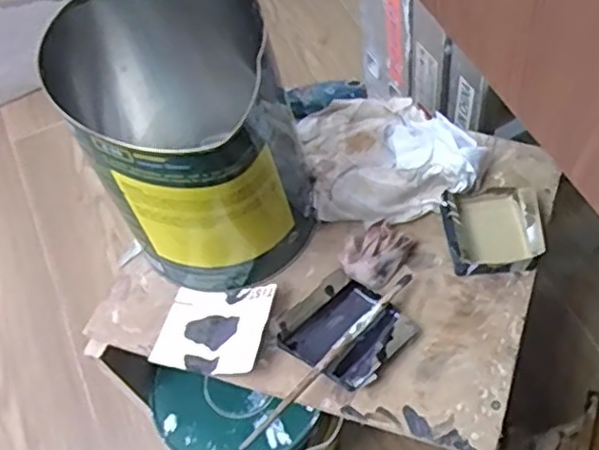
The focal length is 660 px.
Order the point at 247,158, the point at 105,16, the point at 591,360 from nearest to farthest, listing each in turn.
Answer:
1. the point at 247,158
2. the point at 105,16
3. the point at 591,360

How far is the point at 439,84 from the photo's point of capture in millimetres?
703

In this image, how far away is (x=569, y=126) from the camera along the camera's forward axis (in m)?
0.282

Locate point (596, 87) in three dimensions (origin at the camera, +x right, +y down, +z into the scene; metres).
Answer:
(0.120, -0.056, 0.252)

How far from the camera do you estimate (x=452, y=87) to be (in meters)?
0.680

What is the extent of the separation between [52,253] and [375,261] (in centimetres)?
59.4

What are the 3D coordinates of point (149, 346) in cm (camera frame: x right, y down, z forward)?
(-12.0, 9.9, 57.3)

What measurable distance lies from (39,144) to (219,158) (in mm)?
757

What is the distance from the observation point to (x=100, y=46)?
0.531 meters

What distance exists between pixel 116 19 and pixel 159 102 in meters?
0.096

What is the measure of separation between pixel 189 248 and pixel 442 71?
1.054 ft

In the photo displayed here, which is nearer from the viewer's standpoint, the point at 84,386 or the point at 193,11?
the point at 193,11

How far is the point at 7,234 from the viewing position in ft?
3.326

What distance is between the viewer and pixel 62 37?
50.8 cm

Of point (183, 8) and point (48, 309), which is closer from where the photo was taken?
point (183, 8)

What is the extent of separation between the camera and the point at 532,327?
0.836 m

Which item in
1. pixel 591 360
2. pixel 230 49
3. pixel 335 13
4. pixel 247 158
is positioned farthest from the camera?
pixel 335 13

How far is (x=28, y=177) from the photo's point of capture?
3.455 feet

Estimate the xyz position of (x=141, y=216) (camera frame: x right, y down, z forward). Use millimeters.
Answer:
(-112, -6, 508)

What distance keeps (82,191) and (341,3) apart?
0.537 metres

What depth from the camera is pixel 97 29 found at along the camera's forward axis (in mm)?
515

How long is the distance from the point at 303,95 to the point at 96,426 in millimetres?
487

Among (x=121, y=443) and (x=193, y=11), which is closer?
(x=193, y=11)
